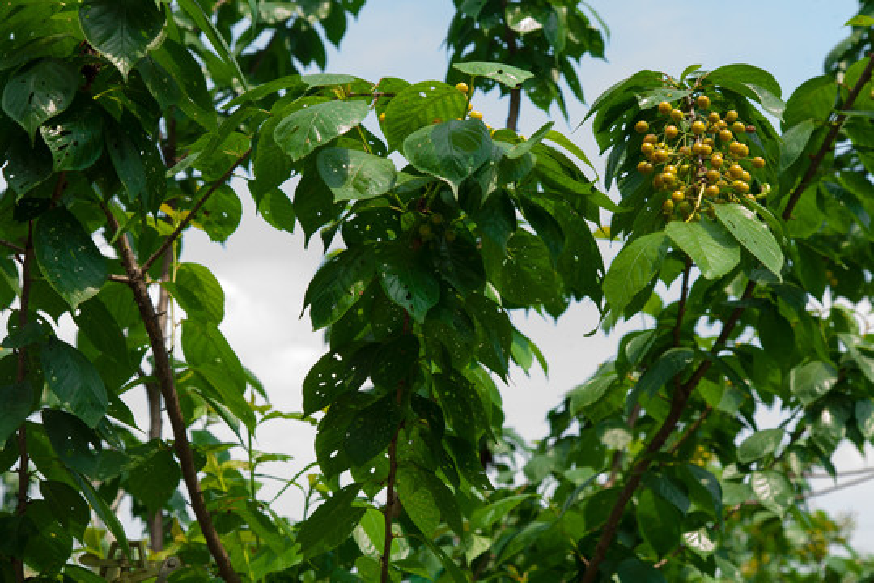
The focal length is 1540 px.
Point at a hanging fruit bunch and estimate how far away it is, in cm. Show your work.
Position in the image: (698, 157)
Endpoints: (640, 120), (755, 200)
Span in the image = √((755 - 640)² + (200 - 120)²) = 140 px
Physical span ≈ 12.4 cm
Depth = focal length · physical span / span in the image = 1540 · 12.4 / 140 = 136.4 cm
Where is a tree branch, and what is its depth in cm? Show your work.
Position in the image: (193, 214)
Endpoints: (143, 272), (250, 148)
Span in the image = √((250 - 143)² + (272 - 148)²) = 164 px
Physical span ≈ 14.5 cm
Depth = focal length · physical span / span in the image = 1540 · 14.5 / 164 = 136.2 cm
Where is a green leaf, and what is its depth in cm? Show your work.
Position in the image: (68, 256)
Endpoints: (47, 212), (88, 298)
Span in the image = √((88 - 47)² + (298 - 212)²) = 95 px
Physical span ≈ 7.9 cm
Depth = focal length · physical span / span in the image = 1540 · 7.9 / 95 = 128.1 cm
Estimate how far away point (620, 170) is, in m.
1.50
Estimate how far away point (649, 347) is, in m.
1.69
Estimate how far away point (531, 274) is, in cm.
131.9
